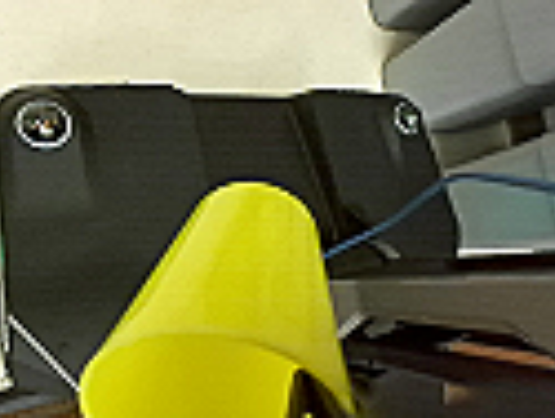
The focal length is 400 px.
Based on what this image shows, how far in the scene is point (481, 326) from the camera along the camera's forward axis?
0.759 feet

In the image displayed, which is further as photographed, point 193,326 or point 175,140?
point 175,140

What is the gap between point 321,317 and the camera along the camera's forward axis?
12.0 cm

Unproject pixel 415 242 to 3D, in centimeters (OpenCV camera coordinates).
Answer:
(20.9, 5.1, 62.6)

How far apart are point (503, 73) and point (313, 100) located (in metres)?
0.441

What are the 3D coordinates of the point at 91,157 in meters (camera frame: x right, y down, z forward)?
(-0.208, -0.057, 0.440)

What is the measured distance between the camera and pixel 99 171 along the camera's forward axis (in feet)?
1.447

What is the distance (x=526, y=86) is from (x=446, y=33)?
19.5cm

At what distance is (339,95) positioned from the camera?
0.649m

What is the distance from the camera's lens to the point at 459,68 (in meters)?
0.872

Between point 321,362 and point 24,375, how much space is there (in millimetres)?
399

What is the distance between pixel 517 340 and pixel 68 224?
401 mm

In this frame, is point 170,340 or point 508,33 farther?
point 508,33

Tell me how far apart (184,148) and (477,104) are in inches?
27.15

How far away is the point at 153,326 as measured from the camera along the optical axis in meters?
0.100

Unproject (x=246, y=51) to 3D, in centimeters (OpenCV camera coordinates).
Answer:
(-5.7, -28.7, 73.1)

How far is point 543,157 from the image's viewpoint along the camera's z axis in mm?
817

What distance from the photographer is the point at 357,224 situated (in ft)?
1.919

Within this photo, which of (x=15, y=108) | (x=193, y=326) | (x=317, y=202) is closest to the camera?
(x=193, y=326)

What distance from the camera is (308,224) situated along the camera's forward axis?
6.58 inches

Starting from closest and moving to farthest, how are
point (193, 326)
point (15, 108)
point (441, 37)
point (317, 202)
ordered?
point (193, 326) < point (15, 108) < point (317, 202) < point (441, 37)

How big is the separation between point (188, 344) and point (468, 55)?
2.954ft
